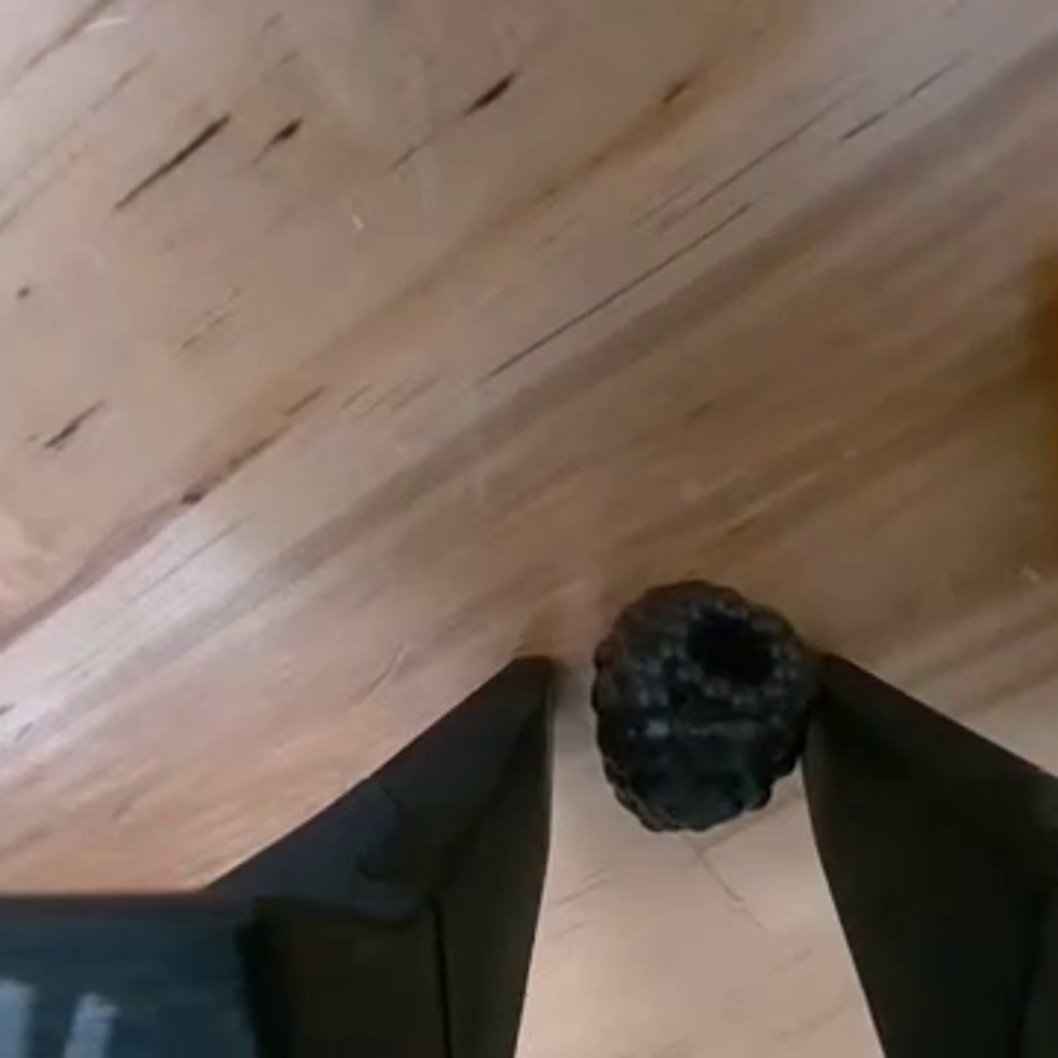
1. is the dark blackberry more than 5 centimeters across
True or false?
False.
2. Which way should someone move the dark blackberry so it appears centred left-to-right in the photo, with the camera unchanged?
Left.
